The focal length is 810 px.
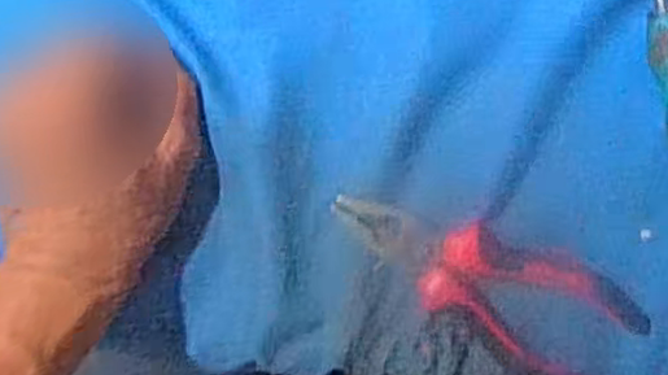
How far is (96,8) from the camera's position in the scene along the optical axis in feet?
1.327

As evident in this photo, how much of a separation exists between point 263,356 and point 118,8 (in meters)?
0.181

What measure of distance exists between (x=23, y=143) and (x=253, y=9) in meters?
0.113

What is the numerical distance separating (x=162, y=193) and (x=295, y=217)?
6.0 cm

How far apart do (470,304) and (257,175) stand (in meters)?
0.119

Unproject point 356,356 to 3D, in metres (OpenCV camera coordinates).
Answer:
(0.013, 0.084, 0.419)

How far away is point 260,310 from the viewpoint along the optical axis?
42.3cm

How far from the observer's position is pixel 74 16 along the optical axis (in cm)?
40.6

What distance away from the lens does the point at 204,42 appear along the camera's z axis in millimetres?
402

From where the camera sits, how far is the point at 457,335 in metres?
0.407

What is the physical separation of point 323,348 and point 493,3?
0.191m

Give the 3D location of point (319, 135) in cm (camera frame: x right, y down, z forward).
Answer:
(-0.5, -2.5, 40.3)

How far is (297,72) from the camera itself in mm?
402

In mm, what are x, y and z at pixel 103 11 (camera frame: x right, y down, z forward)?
(-103, -83, 404)

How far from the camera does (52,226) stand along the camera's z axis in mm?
385

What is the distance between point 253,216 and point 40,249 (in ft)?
0.292

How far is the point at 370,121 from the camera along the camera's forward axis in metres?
0.396

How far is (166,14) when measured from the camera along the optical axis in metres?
0.401
